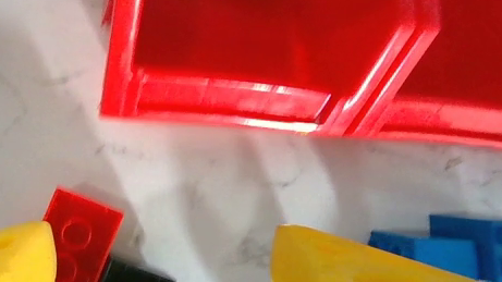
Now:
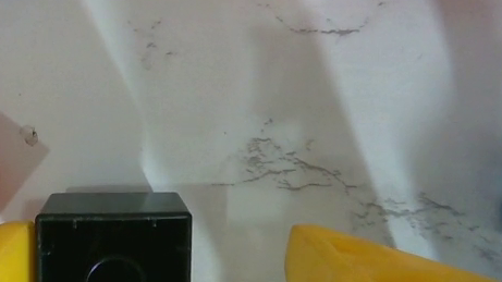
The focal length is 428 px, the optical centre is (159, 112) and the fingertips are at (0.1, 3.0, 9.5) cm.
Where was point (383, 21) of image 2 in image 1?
[304, 177]
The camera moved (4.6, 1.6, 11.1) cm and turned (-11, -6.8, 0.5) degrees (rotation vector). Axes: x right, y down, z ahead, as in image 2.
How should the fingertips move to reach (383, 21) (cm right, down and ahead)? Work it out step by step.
Same point in image 1: (304, 177)
Lens distortion: small
Corrected for the turn = (304, 177) rotated by (11, 6.8, -0.5) degrees = (362, 94)
Disparity in y = 94 - 21 = 73 px
Pixels from centre = 94 - 112 = -18 px
Depth = (focal length * move down - pixels from centre * move ahead) / disparity = (428 * 1.6 - (-18) * 11.1) / 73 = (684.8 - (-199.8)) / 73 = 884.6 / 73 = 12.1 cm
Right of the camera = (x - centre x) * depth / focal length = (383 - 159) * 12.1 / 428 = 6.3 cm
Down from the camera = (y - centre y) * depth / focal length = (21 - 112) * 12.1 / 428 = -2.6 cm
Offset = (right, down, depth) - fingertips = (6.3, -2.6, 12.1) - (0.1, 3.0, 9.5) = (6.2, -5.6, 2.6) cm
Is that point where the fingertips would close? no
